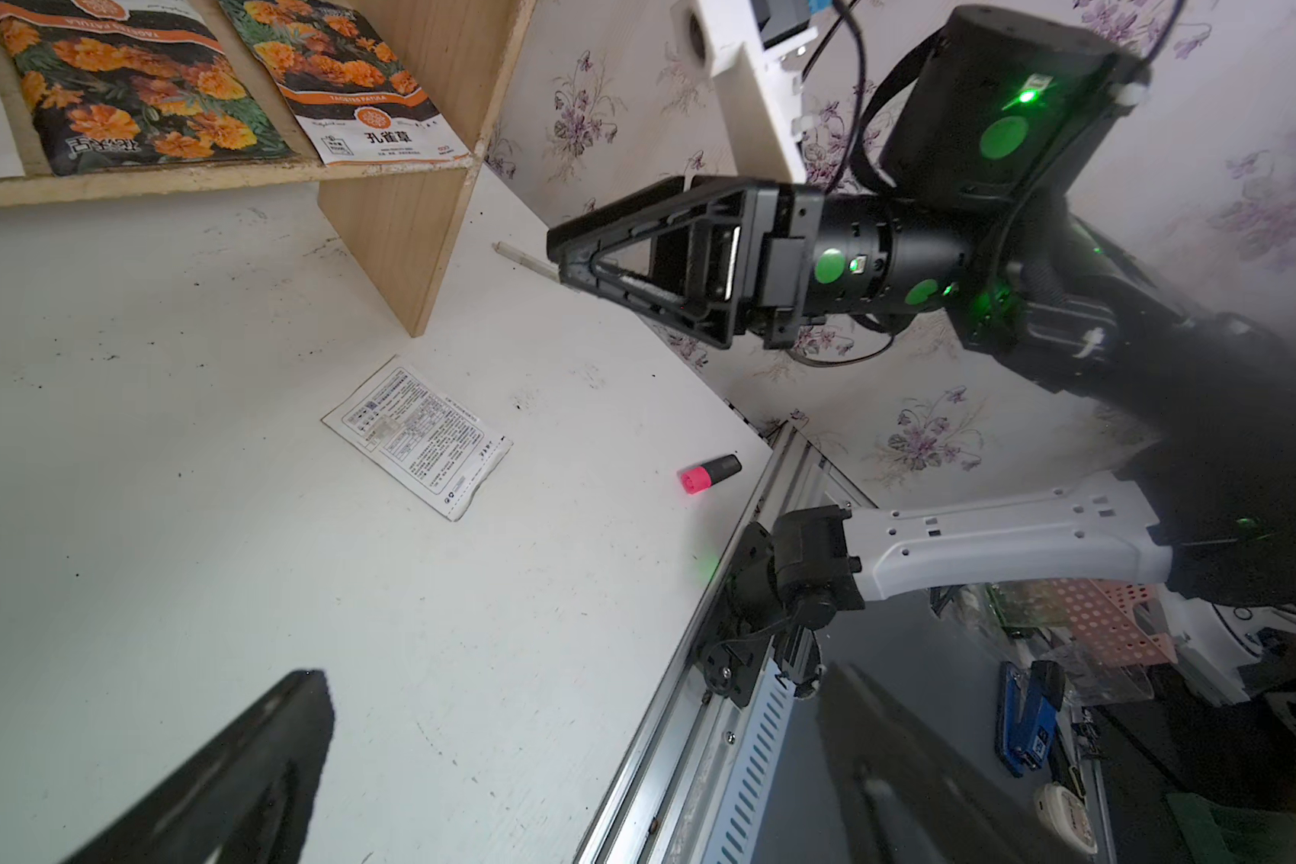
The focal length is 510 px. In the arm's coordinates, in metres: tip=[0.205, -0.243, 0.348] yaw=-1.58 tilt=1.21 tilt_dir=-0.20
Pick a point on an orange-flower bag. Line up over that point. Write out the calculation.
Orange-flower bag: at (355, 69)
Spot straight below the gripper: (336, 808)
Error right in the image ≈ -0.130 m (measured in the arm's xy plane; from this camera angle, the point appears right of the landing spot)
Error up in the image ≈ 0.402 m
Image right, in the arm's axes = (cos(yaw), sin(yaw)) = (cos(-1.58), sin(-1.58)) = (-0.009, -1.000)
Image up, in the arm's axes = (-sin(yaw), cos(yaw)) = (1.000, -0.009)
Move = error right × image right + error up × image up = -0.130 × (-0.009, -1.000) + 0.402 × (1.000, -0.009) = (0.403, 0.126) m
Goal = tip + move = (0.205, -0.243) + (0.403, 0.126) = (0.608, -0.117) m
Distance to move = √(0.403² + 0.126²) = 0.422 m
Lined up before moving (within 0.02 m)? 0.422 ≥ 0.02, so no
